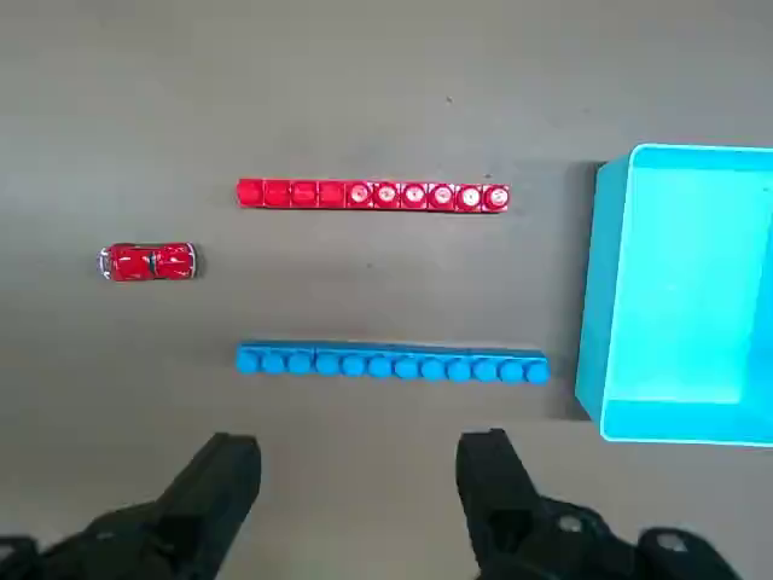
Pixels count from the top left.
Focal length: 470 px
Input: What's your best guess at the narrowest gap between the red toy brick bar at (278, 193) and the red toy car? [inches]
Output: roughly 3.3 inches
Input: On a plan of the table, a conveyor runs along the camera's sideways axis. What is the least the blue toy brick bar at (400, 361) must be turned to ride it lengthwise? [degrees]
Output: roughly 3 degrees
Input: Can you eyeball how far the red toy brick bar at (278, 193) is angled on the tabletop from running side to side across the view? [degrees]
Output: roughly 1 degree
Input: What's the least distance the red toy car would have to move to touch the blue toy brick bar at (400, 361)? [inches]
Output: roughly 3.9 inches
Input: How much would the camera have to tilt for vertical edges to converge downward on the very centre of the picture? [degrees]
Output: roughly 8 degrees
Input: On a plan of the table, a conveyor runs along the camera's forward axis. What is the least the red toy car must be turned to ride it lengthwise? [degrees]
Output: roughly 85 degrees
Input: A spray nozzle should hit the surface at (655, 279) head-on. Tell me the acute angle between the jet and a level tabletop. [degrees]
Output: roughly 90 degrees
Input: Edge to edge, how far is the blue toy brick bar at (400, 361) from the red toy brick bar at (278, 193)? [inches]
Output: roughly 6.2 inches
